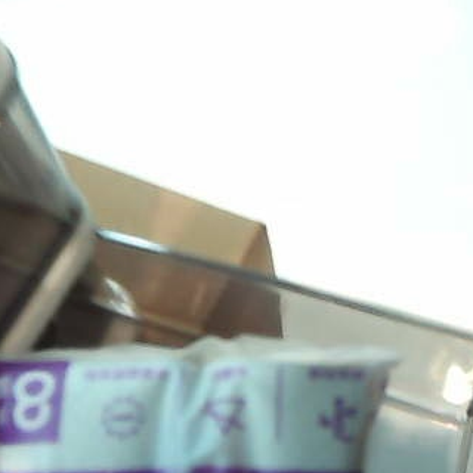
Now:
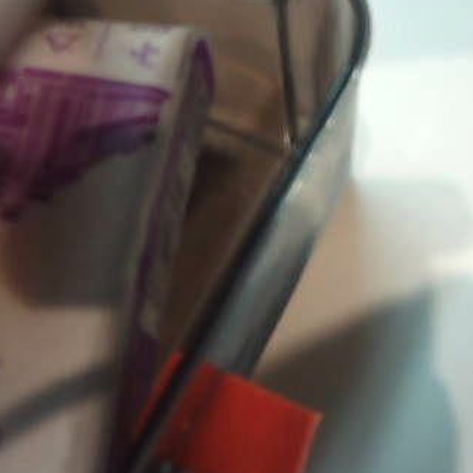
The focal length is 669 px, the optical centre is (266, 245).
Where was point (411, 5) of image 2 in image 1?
[314, 197]
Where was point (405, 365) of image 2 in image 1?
out of view
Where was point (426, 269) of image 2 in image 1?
hidden
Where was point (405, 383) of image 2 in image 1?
out of view
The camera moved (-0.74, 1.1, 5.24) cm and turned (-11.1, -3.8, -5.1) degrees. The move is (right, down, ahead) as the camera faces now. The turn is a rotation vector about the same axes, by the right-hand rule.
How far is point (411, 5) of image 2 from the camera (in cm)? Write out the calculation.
Same point in image 1: (314, 197)
Lens distortion: small
Corrected for the turn = (314, 197) rotated by (11.1, 3.8, 5.1) degrees = (371, 69)
Shift in y = 69 - 5 = 64 px
Pixels from centre = 69 - 245 = -176 px
Depth = (focal length * move down - pixels from centre * move ahead) / shift = (669 * 1.1 - (-176) * 5.24) / 64 = (735.9 - (-922.24)) / 64 = 1658.14 / 64 = 25.9 cm
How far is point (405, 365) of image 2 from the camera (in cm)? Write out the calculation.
Same point in image 1: out of view, so can't triangulate
Depth ~ 21.4 cm
